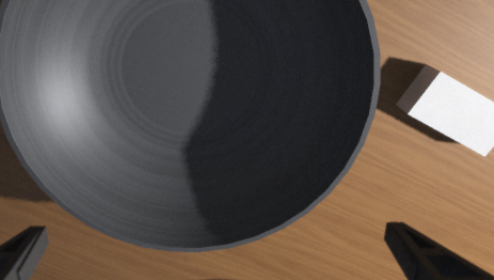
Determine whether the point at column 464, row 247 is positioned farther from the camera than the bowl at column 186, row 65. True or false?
True.
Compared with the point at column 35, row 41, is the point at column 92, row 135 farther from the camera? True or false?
True.
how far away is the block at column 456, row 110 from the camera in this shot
251 mm.
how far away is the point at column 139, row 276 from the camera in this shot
304 mm.
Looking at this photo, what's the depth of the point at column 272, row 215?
240 mm.
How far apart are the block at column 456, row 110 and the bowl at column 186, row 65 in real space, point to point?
159 mm.
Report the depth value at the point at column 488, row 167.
290 mm.
